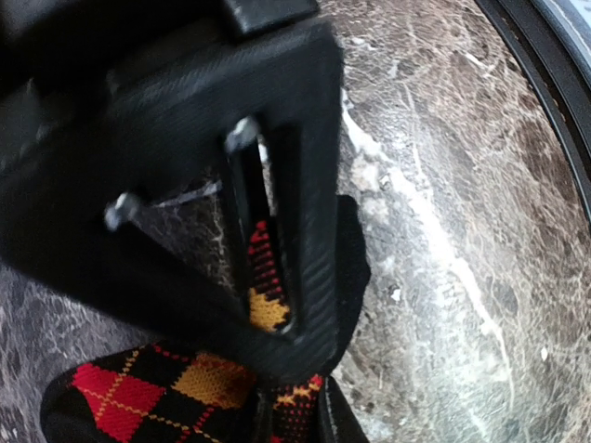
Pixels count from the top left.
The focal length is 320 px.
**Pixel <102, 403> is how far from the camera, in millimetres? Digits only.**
100

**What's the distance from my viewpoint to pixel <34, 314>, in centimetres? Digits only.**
11.9

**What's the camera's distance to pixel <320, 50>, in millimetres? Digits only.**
44

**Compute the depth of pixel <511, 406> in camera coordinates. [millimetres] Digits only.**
91

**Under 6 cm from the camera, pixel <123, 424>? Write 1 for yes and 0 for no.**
0

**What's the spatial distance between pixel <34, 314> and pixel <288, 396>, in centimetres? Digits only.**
13.7

